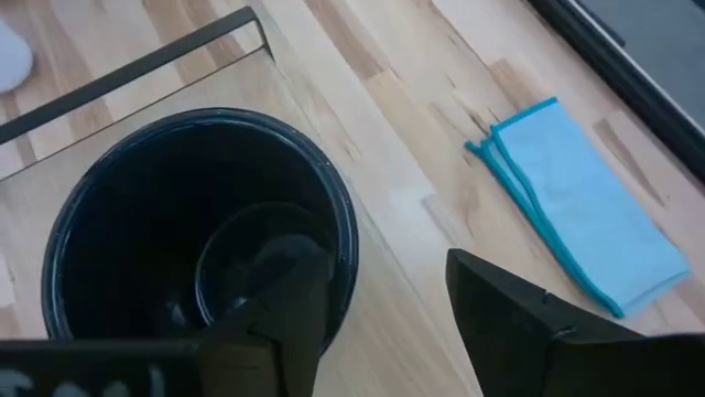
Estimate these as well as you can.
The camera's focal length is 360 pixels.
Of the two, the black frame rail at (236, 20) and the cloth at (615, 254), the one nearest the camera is the black frame rail.
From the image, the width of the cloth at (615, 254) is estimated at 93 mm.
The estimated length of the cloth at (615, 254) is 201 mm.
